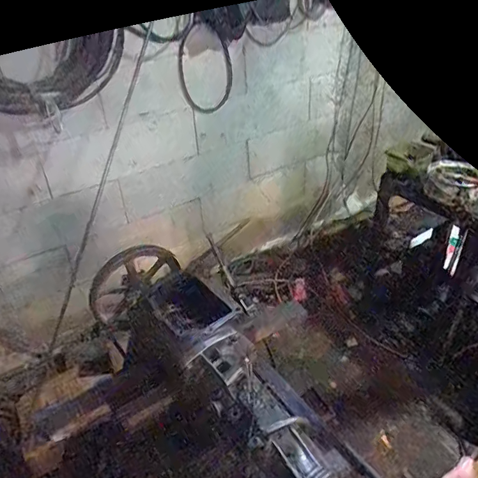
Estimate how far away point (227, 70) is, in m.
1.659
